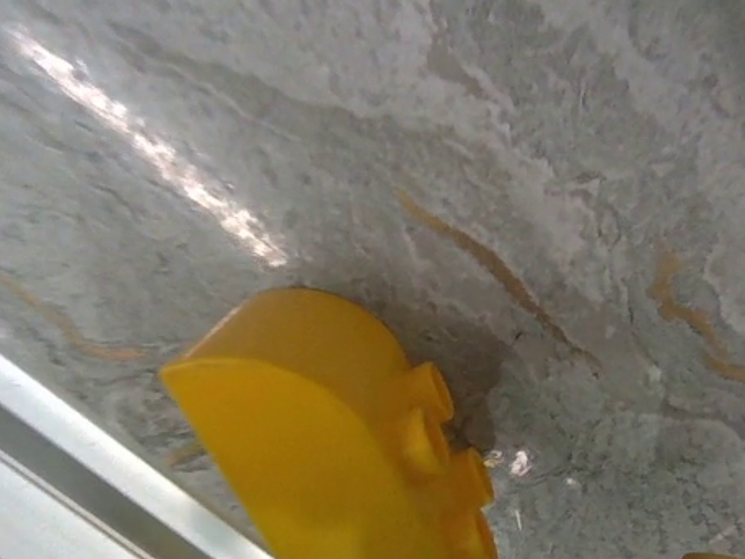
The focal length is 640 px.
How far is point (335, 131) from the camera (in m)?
0.092
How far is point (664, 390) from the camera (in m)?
0.104
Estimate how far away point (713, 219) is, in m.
0.094
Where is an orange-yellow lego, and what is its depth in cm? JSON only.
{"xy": [305, 400], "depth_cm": 7.4}
